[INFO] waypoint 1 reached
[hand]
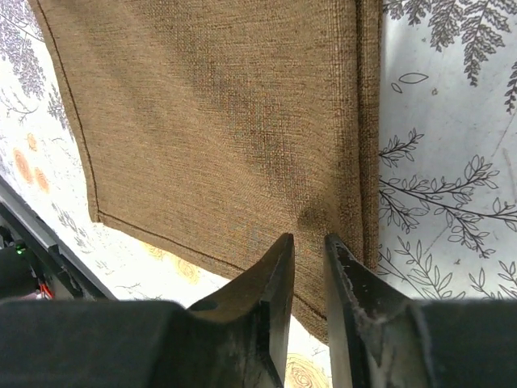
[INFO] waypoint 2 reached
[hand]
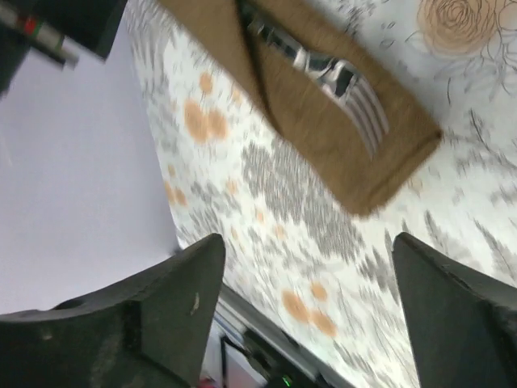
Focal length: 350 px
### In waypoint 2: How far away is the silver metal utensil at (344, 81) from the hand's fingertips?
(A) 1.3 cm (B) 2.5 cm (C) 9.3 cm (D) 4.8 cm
C

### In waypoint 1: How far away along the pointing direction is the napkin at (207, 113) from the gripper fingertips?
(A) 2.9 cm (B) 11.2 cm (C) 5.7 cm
C

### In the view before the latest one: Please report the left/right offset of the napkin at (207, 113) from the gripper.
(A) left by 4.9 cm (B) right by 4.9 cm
A

